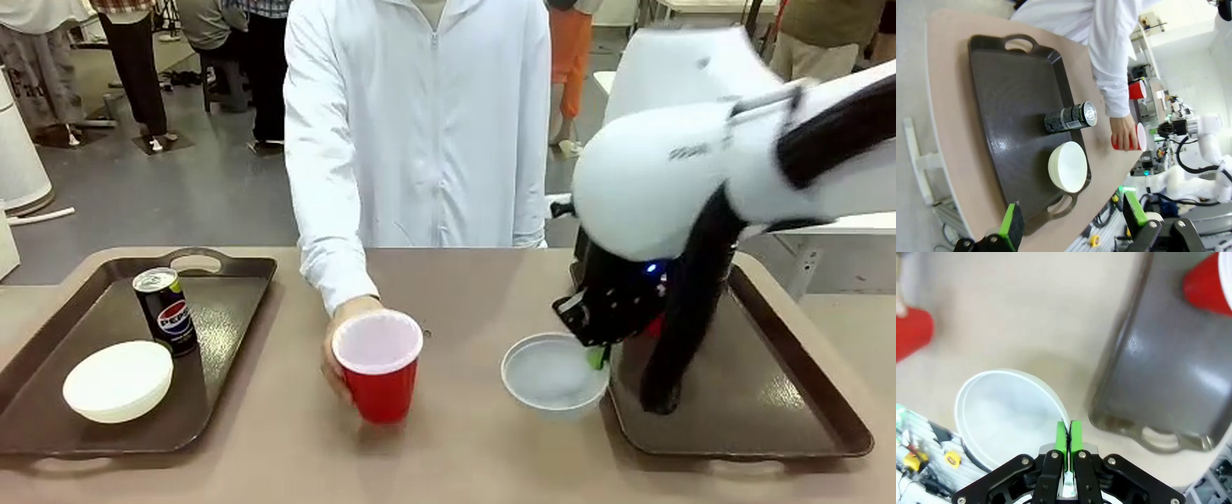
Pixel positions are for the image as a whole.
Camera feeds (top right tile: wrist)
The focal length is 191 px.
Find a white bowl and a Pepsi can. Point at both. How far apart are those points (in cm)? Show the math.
White bowl: pixel (1068, 167), depth ≈ 40.1 cm
Pepsi can: pixel (1069, 118), depth ≈ 38.0 cm
Gap in the image plane ≈ 10.2 cm
Depth gap = 40.1 − 38.0 = 2.1 cm
Total distance = √(gap in the image plane² + depth gap²) = √(10.2² + 2.1²) = 10.4 cm
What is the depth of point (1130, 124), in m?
0.59
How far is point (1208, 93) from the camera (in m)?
3.74
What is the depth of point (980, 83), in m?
0.32
